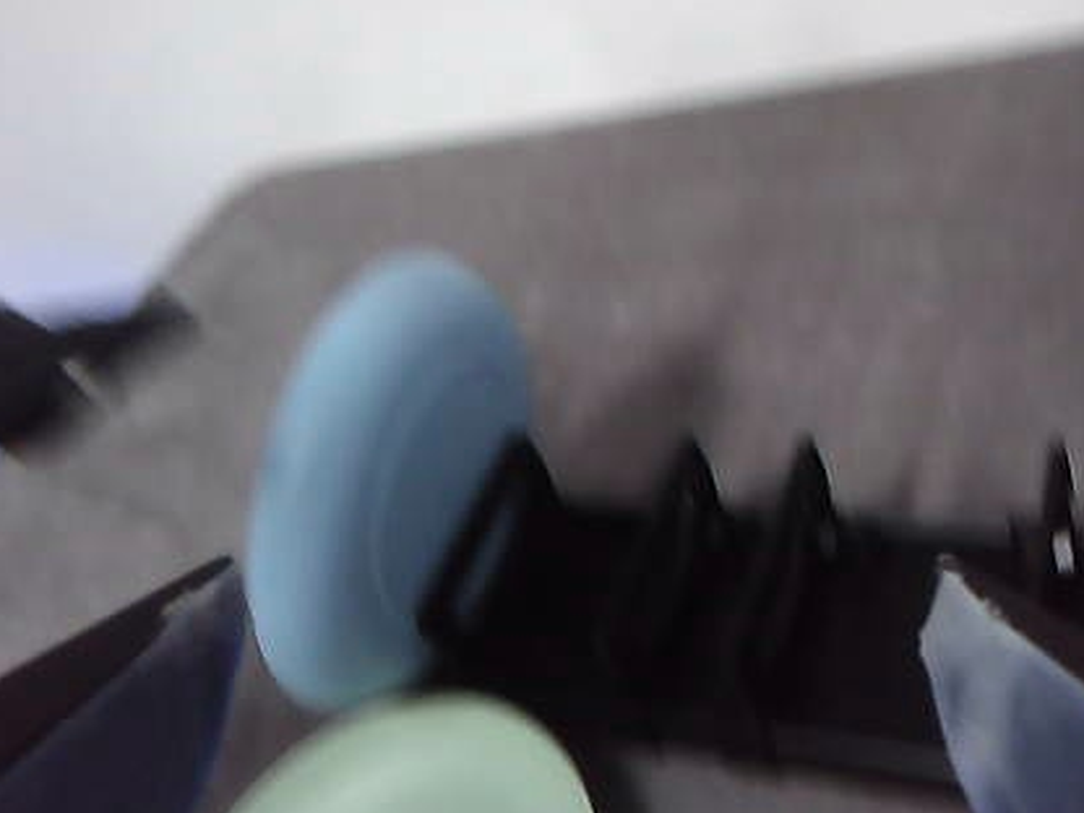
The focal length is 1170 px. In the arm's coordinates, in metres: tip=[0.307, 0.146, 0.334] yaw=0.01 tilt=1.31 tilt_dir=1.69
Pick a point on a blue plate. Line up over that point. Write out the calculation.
Blue plate: at (386, 470)
Spot straight below the gripper: below the image
Offset right in the image ≈ -0.146 m
Offset up in the image ≈ 0.242 m
Image right, in the arm's axes = (cos(yaw), sin(yaw)) = (cos(0.01), sin(0.01)) = (1.000, 0.010)
Image up, in the arm's axes = (-sin(yaw), cos(yaw)) = (-0.010, 1.000)
Move = offset right · image right + offset up · image up = -0.146 · (1.000, 0.010) + 0.242 · (-0.010, 1.000) = (-0.148, 0.241) m
Target = tip + move = (0.307, 0.146) + (-0.148, 0.241) = (0.159, 0.387) m
Length of the move = √((-0.148)² + 0.241²) = 0.283 m
Already lined up (within 0.02 m)? 0.283 ≥ 0.02, so no
